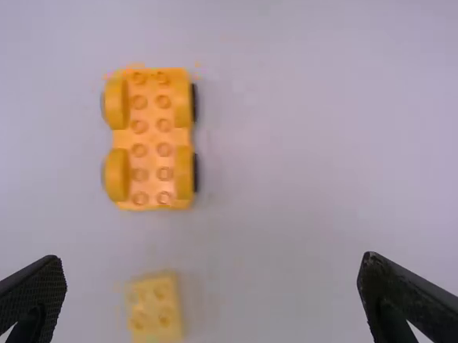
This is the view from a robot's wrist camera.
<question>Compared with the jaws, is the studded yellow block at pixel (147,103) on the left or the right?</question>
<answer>To reach the studded yellow block at pixel (147,103), the hand has to go left.</answer>
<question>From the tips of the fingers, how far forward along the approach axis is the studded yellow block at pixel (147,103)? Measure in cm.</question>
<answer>The axial distance from the jaws to the studded yellow block at pixel (147,103) is 12.4 cm.</answer>
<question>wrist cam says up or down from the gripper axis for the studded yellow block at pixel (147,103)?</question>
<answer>To point right at the studded yellow block at pixel (147,103), the image-frame shift for the gripper is up.</answer>
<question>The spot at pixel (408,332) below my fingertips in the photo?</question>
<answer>Yes.</answer>
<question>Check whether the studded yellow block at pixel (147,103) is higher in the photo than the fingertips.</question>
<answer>Yes.</answer>
